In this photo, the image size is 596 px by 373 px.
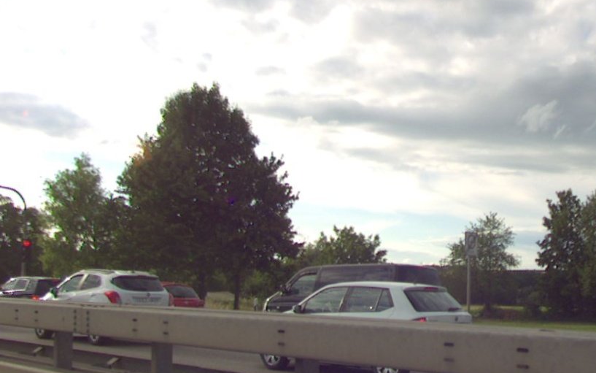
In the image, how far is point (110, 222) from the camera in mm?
41298

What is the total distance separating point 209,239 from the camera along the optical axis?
37.3 metres

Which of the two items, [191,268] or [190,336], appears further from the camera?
[191,268]

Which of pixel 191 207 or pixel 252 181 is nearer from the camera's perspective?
pixel 191 207

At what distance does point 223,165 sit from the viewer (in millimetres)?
39913

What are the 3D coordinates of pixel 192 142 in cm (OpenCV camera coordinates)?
(-550, -222, 3980)

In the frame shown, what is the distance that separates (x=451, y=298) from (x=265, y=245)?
26.0m

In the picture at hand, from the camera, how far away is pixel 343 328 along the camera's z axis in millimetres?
10737

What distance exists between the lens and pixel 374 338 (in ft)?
33.7

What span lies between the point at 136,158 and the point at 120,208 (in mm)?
2857

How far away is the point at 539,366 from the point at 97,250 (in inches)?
1064

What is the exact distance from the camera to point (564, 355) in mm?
15507

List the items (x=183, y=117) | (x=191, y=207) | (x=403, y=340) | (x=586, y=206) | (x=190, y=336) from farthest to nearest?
(x=586, y=206) → (x=183, y=117) → (x=191, y=207) → (x=190, y=336) → (x=403, y=340)

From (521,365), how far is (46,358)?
9.07m

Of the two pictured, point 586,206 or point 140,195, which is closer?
point 140,195

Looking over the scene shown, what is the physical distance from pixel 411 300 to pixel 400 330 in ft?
1.57

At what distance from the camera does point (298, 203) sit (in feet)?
125

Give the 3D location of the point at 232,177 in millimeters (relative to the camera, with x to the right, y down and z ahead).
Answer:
(-3389, -468, 39394)

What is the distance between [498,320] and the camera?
3034 millimetres

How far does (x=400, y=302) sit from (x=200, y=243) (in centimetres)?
2696

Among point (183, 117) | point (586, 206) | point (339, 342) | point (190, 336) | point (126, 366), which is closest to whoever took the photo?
point (339, 342)

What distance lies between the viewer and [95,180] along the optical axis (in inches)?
1693

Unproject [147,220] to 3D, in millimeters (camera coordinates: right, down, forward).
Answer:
(-6875, 1554, 34527)
